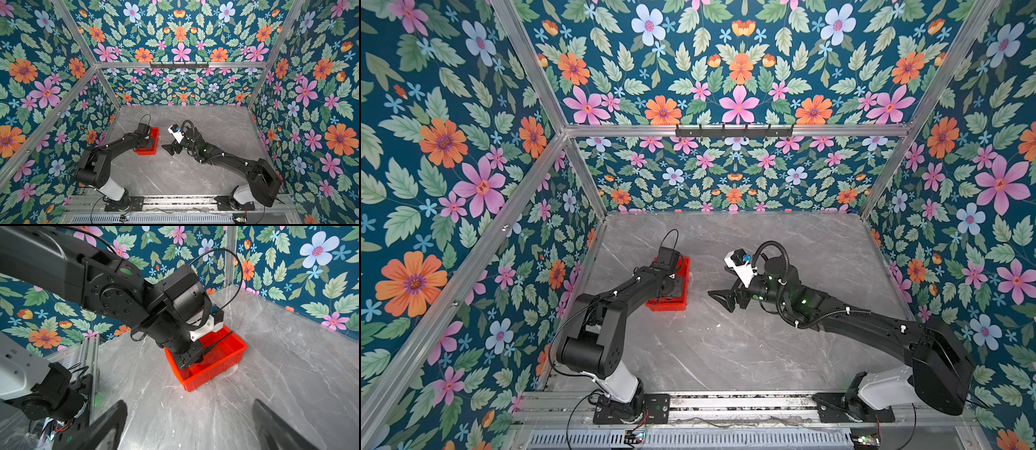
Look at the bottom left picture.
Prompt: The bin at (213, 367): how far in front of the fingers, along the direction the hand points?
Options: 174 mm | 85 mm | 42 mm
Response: 174 mm

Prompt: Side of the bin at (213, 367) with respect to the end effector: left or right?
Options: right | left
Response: right

